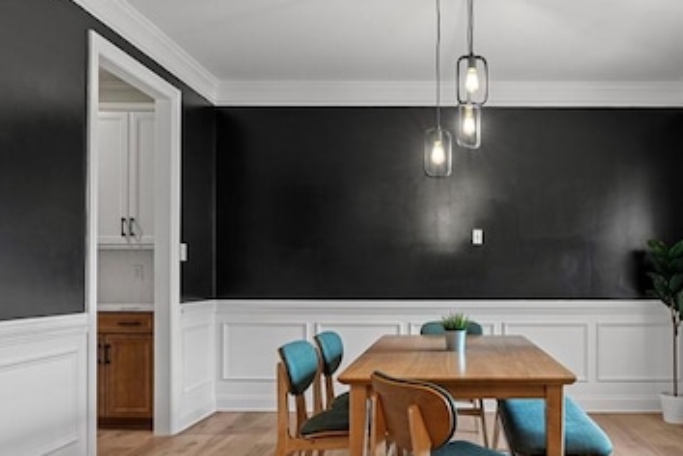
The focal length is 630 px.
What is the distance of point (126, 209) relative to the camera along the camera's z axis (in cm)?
508

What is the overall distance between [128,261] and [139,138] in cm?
98

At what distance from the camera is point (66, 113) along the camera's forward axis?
346 centimetres

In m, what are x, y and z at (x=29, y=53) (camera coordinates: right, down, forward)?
(-1.37, -0.77, 3.21)

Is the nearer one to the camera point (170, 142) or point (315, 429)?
point (315, 429)

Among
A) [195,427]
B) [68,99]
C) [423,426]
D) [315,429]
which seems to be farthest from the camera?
[195,427]

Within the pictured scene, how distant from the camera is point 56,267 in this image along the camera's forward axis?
3.33 meters

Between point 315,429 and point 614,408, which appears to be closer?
point 315,429

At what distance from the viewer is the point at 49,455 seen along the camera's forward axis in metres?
3.20

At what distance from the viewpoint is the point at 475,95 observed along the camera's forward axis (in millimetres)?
2826

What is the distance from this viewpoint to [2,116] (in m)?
3.01

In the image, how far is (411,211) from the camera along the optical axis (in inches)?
201

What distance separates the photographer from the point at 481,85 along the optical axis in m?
2.82

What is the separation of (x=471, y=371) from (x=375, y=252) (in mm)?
2807

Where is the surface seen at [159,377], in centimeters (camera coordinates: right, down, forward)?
(-123, 105, 457)

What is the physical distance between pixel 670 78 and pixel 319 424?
3846mm

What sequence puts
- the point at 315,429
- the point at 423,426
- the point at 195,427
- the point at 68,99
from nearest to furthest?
the point at 423,426, the point at 315,429, the point at 68,99, the point at 195,427

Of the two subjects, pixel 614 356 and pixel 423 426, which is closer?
pixel 423 426

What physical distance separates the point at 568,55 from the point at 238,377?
3.52 metres

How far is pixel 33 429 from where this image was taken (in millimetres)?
3113

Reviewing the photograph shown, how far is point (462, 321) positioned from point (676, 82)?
10.2 ft

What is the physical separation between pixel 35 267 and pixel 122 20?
1.60 meters

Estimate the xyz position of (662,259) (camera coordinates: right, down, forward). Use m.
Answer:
(2.41, 0.23, 4.42)
